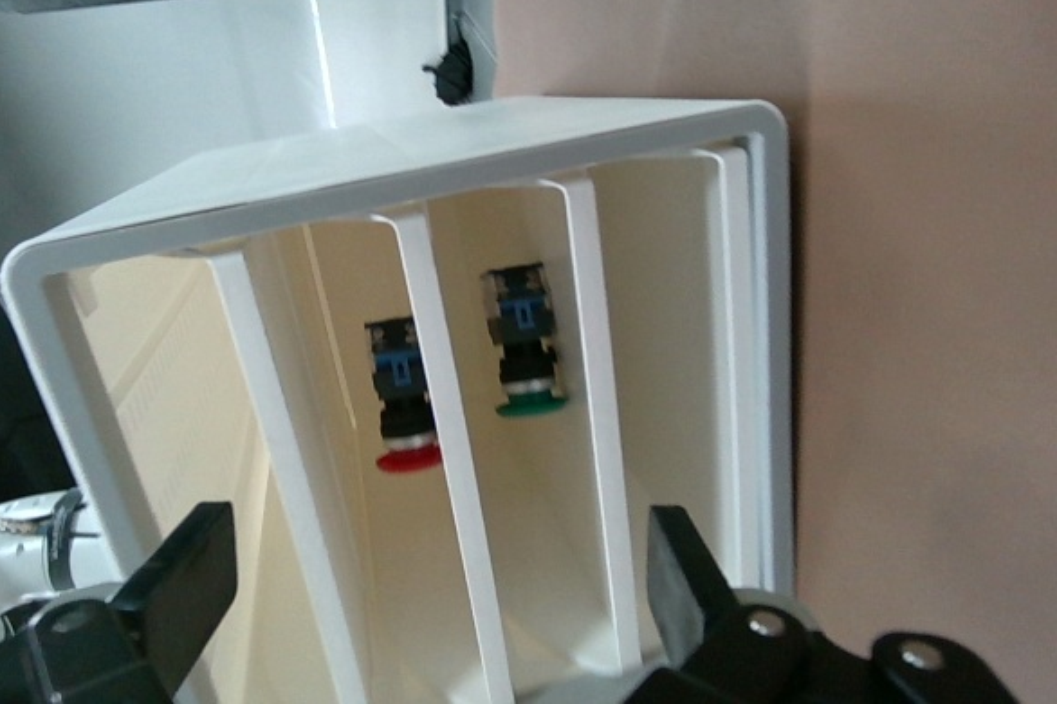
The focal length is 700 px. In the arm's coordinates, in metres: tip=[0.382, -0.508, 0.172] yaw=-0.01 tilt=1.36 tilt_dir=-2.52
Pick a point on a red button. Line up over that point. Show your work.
Red button: at (403, 401)
Spot straight below the gripper: (1046, 382)
Error right in the picture ~ -0.147 m
Error up in the picture ~ -0.119 m
Picture right, in the arm's axes = (cos(yaw), sin(yaw)) = (cos(-0.01), sin(-0.01)) = (1.000, -0.010)
Picture up, in the arm's axes = (-sin(yaw), cos(yaw)) = (0.010, 1.000)
Move = error right * picture right + error up * picture up = -0.147 * (1.000, -0.010) + (-0.119) * (0.010, 1.000) = (-0.148, -0.118) m
Goal = tip + move = (0.382, -0.508) + (-0.148, -0.118) = (0.234, -0.626) m
Length of the move = sqrt((-0.148)**2 + (-0.118)**2) = 0.189 m
Already lined up (within 0.02 m)? 0.189 >= 0.02, so no
